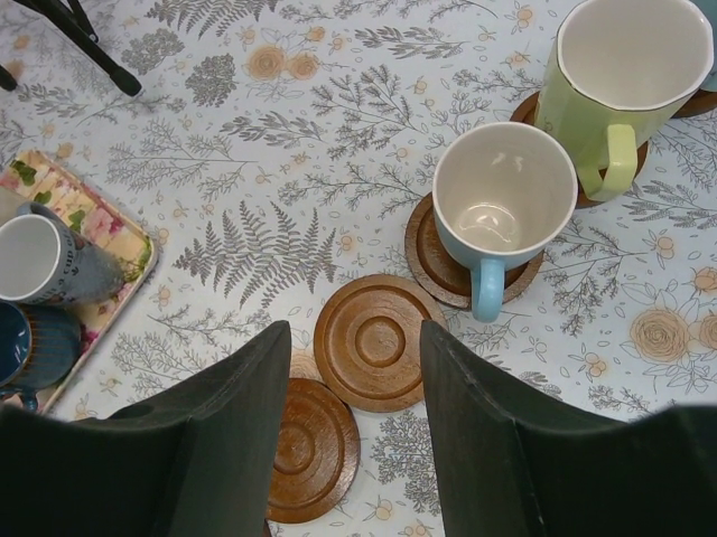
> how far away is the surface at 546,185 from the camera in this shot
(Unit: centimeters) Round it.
28 cm.
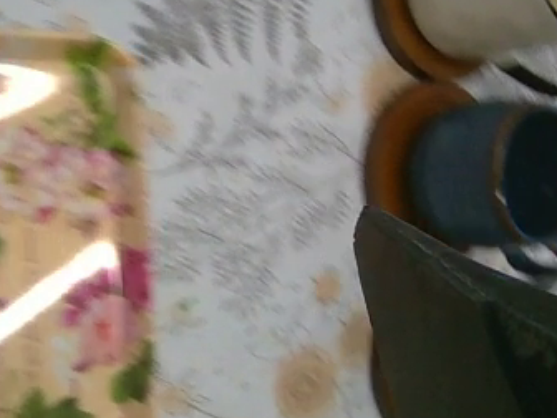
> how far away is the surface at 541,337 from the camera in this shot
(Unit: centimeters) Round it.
8 cm.
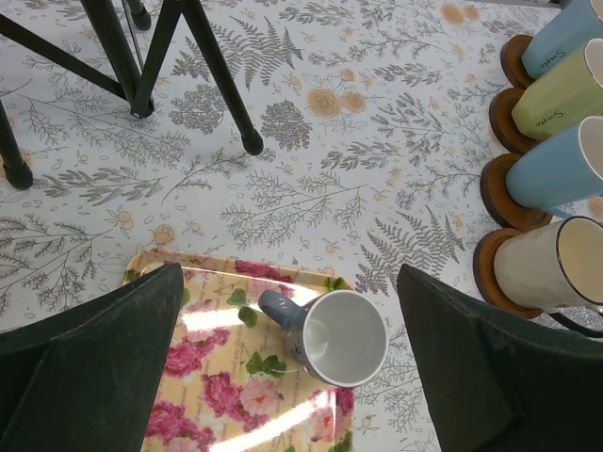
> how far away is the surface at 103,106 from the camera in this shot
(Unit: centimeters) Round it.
36 cm.
